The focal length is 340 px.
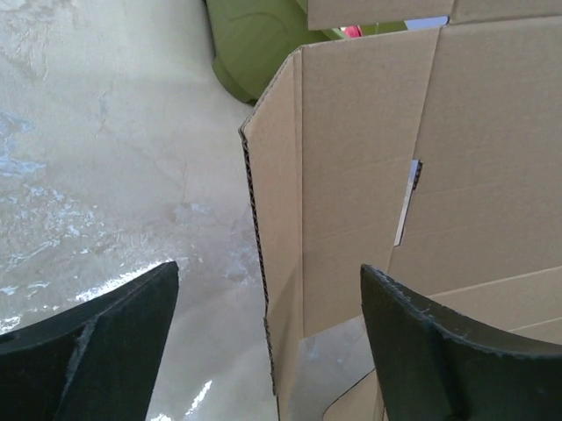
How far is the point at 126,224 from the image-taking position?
0.303 metres

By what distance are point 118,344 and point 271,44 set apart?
387 mm

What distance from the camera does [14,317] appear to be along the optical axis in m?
0.225

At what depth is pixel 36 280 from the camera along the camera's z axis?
0.242 meters

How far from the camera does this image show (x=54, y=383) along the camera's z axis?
68 millimetres

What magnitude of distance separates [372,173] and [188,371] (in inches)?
9.06

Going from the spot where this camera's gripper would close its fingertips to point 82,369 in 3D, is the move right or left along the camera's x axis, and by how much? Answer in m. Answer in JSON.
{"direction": "left", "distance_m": 0.039}

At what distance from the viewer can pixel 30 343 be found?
0.066 m

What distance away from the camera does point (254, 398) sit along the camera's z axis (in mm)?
323

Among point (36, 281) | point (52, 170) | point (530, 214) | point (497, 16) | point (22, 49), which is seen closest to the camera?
point (497, 16)

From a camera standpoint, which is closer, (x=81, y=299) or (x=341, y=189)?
(x=341, y=189)

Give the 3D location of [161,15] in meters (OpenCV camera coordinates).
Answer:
(-0.162, -0.256, 0.438)

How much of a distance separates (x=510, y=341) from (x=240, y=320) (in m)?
0.305

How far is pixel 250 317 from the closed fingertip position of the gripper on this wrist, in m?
0.226

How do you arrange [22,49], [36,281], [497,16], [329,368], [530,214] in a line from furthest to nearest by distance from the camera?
1. [329,368]
2. [22,49]
3. [36,281]
4. [530,214]
5. [497,16]

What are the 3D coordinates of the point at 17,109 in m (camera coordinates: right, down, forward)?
(-0.220, -0.085, 0.276)

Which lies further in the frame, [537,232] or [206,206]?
[206,206]

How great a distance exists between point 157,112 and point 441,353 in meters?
0.376

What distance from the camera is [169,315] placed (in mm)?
137

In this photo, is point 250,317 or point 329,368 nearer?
point 250,317

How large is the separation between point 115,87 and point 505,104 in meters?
0.346

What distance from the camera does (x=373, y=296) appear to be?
0.124 m

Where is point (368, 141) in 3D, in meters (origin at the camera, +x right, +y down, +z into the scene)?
(0.041, -0.036, 0.171)

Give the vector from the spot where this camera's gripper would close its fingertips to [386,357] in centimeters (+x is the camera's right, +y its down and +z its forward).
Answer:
(4.0, 2.2, -3.9)

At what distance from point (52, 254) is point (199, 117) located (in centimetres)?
23.1

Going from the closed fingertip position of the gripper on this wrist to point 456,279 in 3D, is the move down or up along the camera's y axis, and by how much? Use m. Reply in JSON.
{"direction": "down", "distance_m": 0.022}

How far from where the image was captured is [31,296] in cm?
23.6
